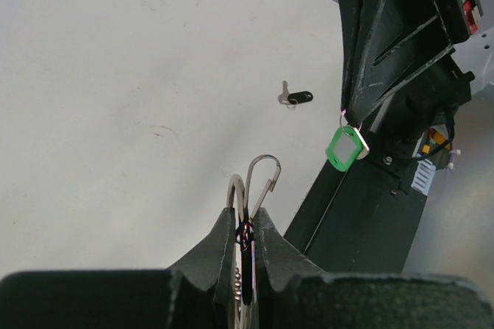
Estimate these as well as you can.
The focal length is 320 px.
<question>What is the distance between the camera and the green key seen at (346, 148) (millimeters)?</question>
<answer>220</answer>
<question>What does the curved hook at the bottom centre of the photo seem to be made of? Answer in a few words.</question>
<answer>Shiny metal</answer>
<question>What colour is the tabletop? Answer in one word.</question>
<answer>White</answer>
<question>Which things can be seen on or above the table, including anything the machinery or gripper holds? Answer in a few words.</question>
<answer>Key with tag, another key tag, metal hook, black machinery</answer>
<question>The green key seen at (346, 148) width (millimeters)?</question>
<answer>29</answer>
